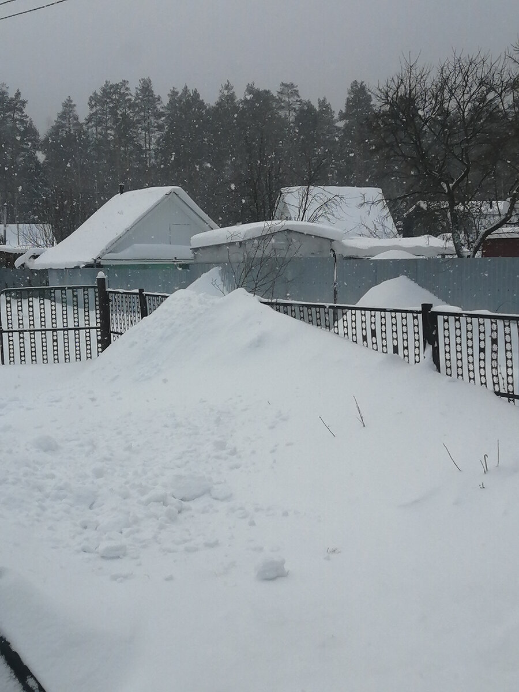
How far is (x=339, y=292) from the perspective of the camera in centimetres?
1839

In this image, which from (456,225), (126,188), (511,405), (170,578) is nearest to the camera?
(170,578)

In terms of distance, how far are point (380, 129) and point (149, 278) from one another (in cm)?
1064

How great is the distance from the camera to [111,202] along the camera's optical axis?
109 feet

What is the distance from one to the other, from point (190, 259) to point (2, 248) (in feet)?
61.6

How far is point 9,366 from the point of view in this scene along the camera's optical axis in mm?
10531

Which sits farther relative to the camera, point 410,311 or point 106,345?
point 106,345

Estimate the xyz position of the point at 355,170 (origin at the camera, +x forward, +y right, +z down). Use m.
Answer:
(54.72, 8.75, -15.95)

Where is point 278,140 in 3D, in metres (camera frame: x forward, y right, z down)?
(51.00, 1.64, -17.47)

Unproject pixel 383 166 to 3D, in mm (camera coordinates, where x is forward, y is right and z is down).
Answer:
(25922, 5342, -7757)

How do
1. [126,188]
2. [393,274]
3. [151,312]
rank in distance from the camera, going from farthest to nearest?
[126,188], [393,274], [151,312]

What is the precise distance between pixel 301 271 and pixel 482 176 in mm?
9287

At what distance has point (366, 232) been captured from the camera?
3622cm

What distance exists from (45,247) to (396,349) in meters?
42.8

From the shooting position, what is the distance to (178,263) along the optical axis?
93.1ft

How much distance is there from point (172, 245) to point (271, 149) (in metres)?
19.9

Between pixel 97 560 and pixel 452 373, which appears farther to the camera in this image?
pixel 452 373

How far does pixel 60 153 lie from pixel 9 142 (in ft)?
18.8

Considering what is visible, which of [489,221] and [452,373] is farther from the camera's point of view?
[489,221]

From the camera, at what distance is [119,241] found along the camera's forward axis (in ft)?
94.1

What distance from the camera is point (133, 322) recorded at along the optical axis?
11.0m

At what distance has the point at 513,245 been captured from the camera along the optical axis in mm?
29562

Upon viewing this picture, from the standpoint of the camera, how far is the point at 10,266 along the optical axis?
143 feet
